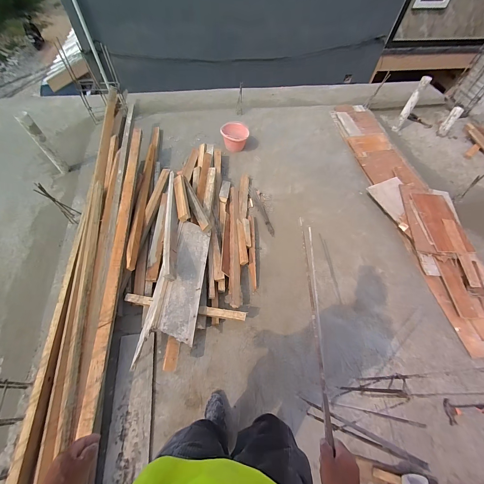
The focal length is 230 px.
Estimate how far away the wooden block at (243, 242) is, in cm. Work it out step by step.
Endpoints: (239, 219), (243, 266)
True size ≈ 30.5 cm
Size in pixels = sqrt((243 - 239)^2 + (266 - 219)^2) = 47 px
Depth = focal length * true size / size in pixels = 230 * 30.5 / 47 = 149.3 cm
